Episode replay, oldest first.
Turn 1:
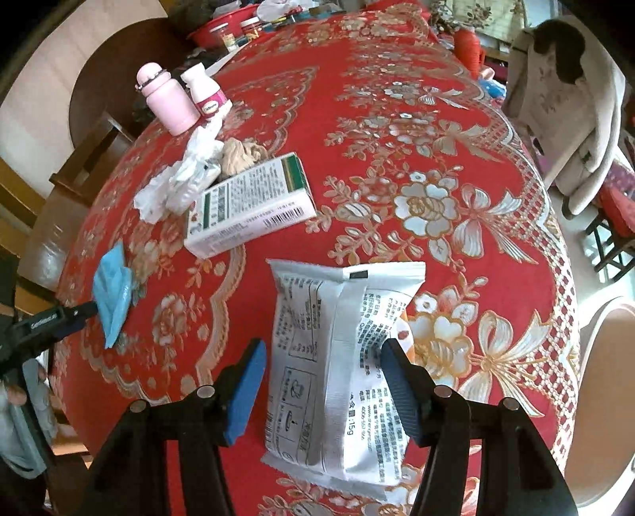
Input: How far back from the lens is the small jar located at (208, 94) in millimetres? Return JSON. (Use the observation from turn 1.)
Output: {"answer_mm": 273}
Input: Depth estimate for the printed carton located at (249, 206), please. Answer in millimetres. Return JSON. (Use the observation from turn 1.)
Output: {"answer_mm": 162}
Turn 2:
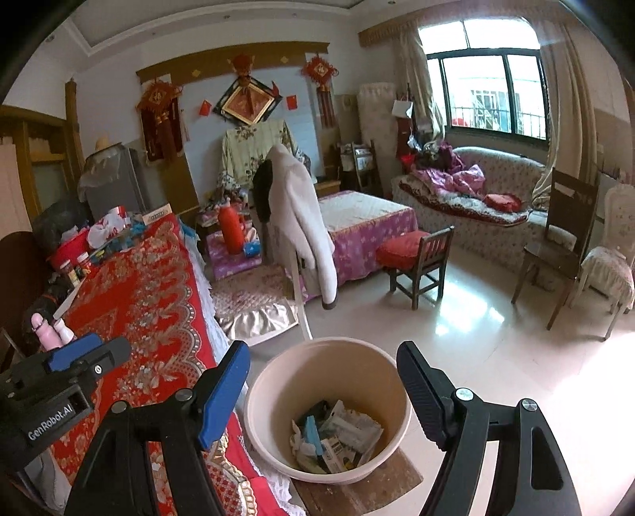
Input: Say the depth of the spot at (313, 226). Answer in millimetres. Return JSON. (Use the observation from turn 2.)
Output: {"answer_mm": 790}
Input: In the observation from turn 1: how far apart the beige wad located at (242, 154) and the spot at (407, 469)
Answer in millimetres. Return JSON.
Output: {"answer_mm": 255}
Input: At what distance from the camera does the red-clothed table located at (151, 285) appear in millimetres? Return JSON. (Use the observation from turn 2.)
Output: {"answer_mm": 659}
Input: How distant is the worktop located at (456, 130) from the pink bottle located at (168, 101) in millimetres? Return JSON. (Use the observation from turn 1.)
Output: {"answer_mm": 438}
